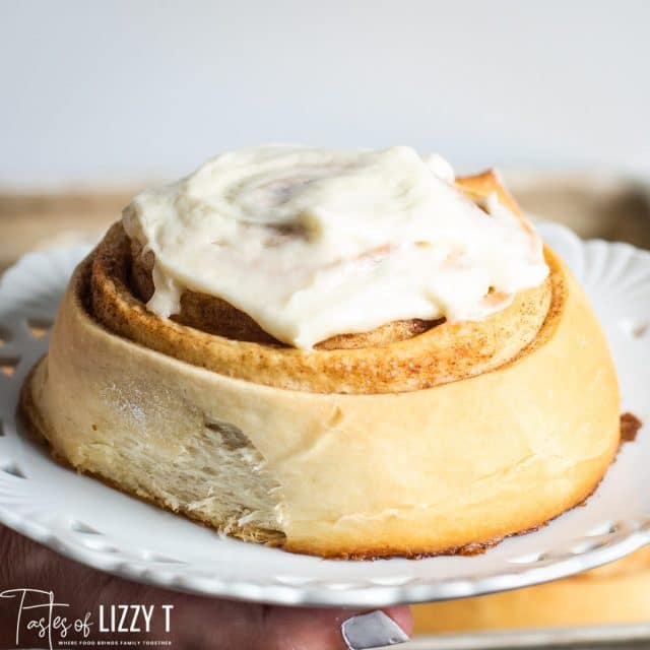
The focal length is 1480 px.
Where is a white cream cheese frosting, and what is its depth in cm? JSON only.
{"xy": [333, 241], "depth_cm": 27.5}
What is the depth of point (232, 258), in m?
0.278
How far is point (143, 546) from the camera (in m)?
0.265
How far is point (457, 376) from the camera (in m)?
0.272
